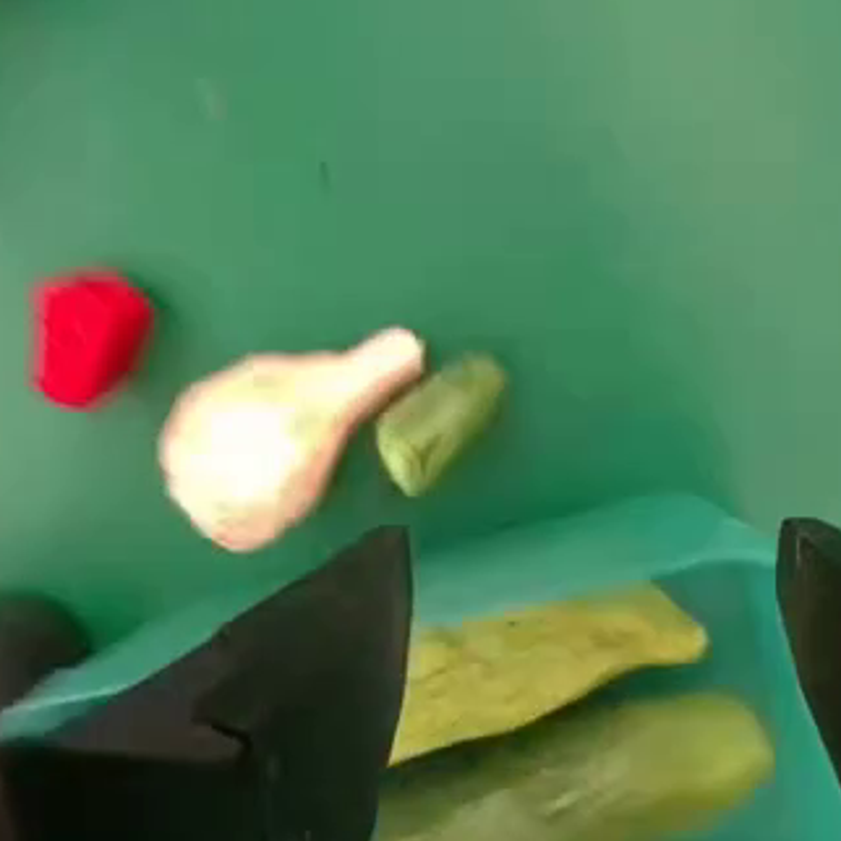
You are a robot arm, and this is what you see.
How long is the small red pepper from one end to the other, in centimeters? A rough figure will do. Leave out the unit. 4
